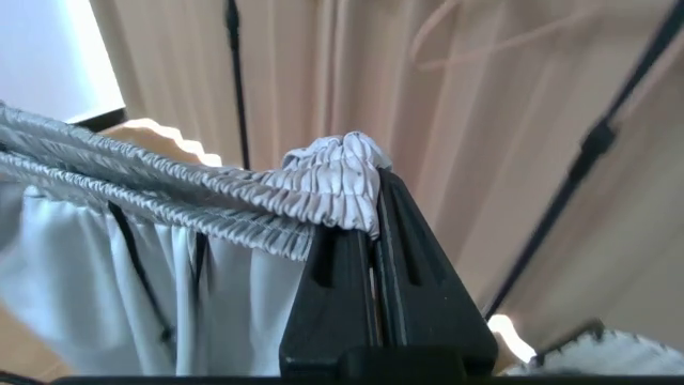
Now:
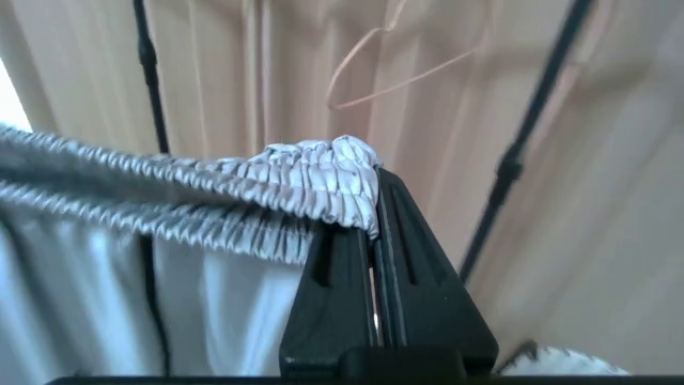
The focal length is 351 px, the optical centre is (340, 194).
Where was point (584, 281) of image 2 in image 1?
[667, 269]
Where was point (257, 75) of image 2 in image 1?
[331, 41]
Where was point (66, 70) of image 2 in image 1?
[155, 38]
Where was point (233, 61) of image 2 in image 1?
[309, 28]
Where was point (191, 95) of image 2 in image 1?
[266, 62]
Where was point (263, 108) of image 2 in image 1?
[335, 75]
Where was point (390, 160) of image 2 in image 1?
[461, 131]
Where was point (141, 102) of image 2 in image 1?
[219, 68]
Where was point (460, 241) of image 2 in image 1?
[529, 217]
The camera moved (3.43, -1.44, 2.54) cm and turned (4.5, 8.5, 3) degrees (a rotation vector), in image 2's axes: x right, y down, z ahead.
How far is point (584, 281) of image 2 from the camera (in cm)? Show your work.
Same point in image 1: (667, 269)
Lens distortion: small
Without the rotation = (667, 269) rotated by (-4.5, -8.5, -3) degrees = (589, 274)
Parallax in y = 274 - 281 = -7 px, too small to triangulate
Depth by eye ≈ 87.8 cm
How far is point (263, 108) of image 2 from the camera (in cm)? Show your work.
Same point in image 1: (335, 75)
Lens distortion: small
Without the rotation = (335, 75) rotated by (-4.5, -8.5, -3) degrees = (278, 105)
Parallax in x = 278 - 263 = 15 px
Pixels from centre = 278 - 340 = -62 px
Depth = (focal length × move right - pixels from centre × move ahead) / parallax = (351 × 3.43 - (-62) × 2.54) / 15 = (1203.93 - (-157.48)) / 15 = 1361.41 / 15 = 90.8 cm
